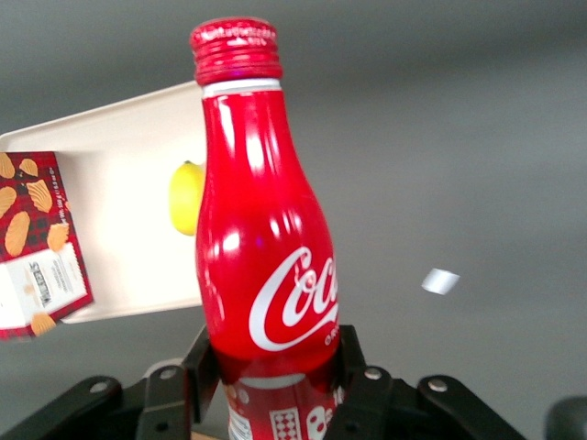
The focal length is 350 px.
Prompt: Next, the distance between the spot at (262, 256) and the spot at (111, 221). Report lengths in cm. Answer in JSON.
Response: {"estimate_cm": 40.2}

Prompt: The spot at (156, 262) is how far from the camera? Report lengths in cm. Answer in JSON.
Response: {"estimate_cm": 44.8}

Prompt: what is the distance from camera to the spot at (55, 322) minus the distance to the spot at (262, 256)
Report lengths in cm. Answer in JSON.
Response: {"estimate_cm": 30.2}

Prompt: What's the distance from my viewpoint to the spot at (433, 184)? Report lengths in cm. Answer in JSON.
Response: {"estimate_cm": 38.3}

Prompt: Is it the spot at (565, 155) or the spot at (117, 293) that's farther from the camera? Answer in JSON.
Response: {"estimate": "spot at (117, 293)"}

